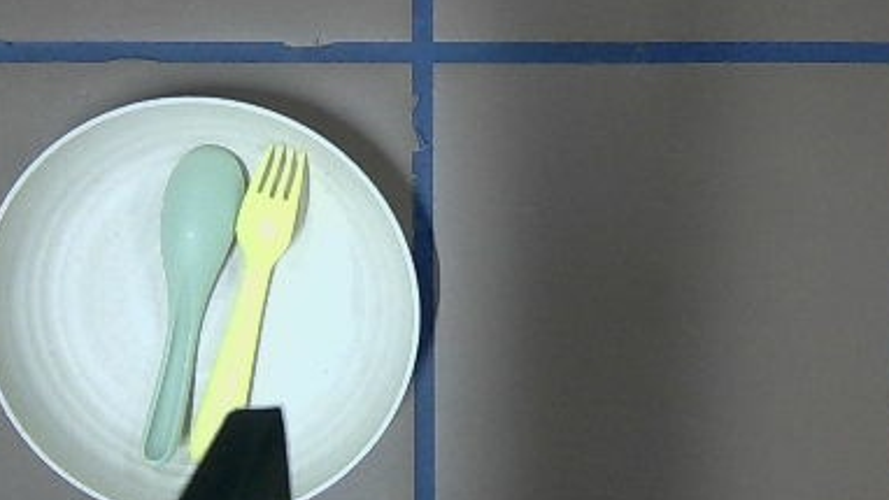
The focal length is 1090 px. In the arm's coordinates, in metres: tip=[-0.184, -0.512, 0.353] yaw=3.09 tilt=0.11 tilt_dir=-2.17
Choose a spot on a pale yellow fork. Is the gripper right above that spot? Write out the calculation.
Pale yellow fork: at (273, 196)
Where the gripper would land: (532, 170)
Offset right in the image ≈ -0.116 m
Offset up in the image ≈ -0.008 m
Image right, in the arm's axes = (cos(yaw), sin(yaw)) = (cos(3.09), sin(3.09)) = (-0.999, 0.052)
Image up, in the arm's axes = (-sin(yaw), cos(yaw)) = (-0.052, -0.999)
Move = offset right × image right + offset up × image up = -0.116 × (-0.999, 0.052) + (-0.008) × (-0.052, -0.999) = (0.116, 0.002) m
Goal = tip + move = (-0.184, -0.512) + (0.116, 0.002) = (-0.068, -0.510) m
Length of the move = √(0.116² + 0.002²) = 0.116 m
Lined up (within 0.02 m)? 0.116 ≥ 0.02, so no
